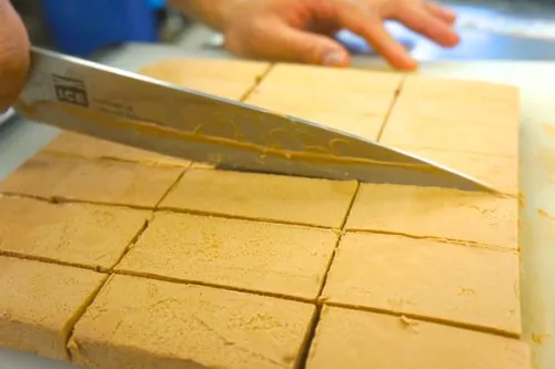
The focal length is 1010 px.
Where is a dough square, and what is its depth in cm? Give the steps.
Position in the image: (234, 254)
Opposite edges: (132, 247), (328, 263)
Size in the image = √((328 − 132)² + (263 − 247)²) = 197 px
Actual size ≈ 7.4 cm
Depth = focal length × actual size ÷ size in the image = 1010 × 7.4 ÷ 197 = 37.9 cm
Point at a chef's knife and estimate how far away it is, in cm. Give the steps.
Position in the image: (209, 127)
Opposite edges: (26, 84), (495, 191)
Size in the image = √((495 − 26)² + (191 − 84)²) = 481 px
Actual size ≈ 20.1 cm
Depth = focal length × actual size ÷ size in the image = 1010 × 20.1 ÷ 481 = 42.2 cm
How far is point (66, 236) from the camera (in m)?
0.395
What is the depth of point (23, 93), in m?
0.445
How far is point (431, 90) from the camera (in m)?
0.491
